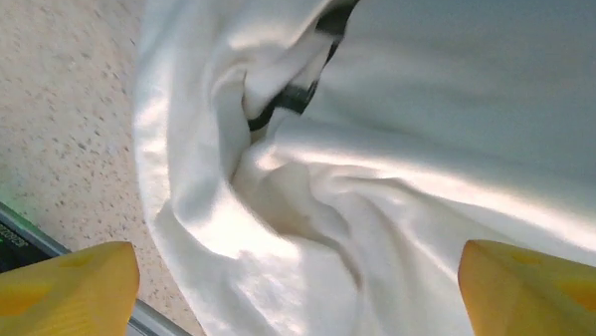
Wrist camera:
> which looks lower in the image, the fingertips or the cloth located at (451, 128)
The fingertips.
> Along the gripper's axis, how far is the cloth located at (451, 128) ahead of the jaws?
Approx. 5.8 cm.
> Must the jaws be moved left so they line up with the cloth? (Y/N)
N.
